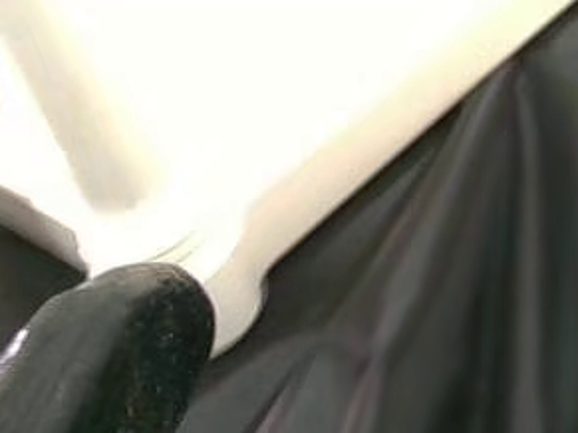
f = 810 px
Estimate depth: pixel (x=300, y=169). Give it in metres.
0.293 m
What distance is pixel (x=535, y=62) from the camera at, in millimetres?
349 mm
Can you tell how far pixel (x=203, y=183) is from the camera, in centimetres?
28.9 cm
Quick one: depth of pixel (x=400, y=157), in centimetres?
33.6 cm
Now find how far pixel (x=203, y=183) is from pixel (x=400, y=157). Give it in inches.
3.6 in
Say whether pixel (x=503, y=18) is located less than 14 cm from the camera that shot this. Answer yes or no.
No
